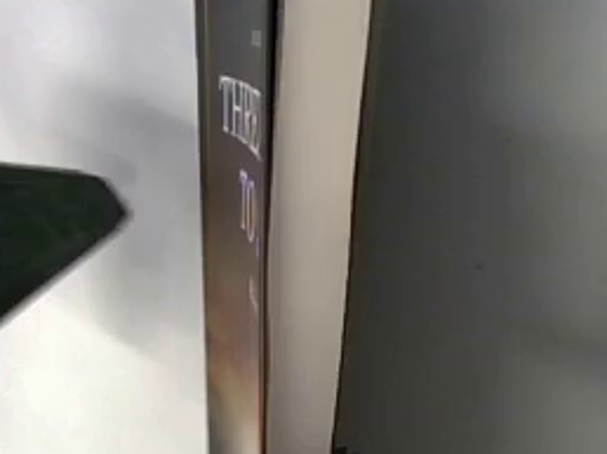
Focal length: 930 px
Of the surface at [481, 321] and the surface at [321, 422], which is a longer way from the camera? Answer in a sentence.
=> Between the surface at [481, 321] and the surface at [321, 422], the greater distance from the camera belongs to the surface at [481, 321].
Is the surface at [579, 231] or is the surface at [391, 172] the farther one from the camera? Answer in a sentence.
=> Out of the surface at [579, 231] and the surface at [391, 172], the one further from the camera is the surface at [391, 172].
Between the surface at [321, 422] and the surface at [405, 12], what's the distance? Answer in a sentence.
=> From the surface at [321, 422] to the surface at [405, 12] it is 112 millimeters.
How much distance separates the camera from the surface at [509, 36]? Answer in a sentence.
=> From where the picture was taken, the surface at [509, 36] is about 184 millimeters away.
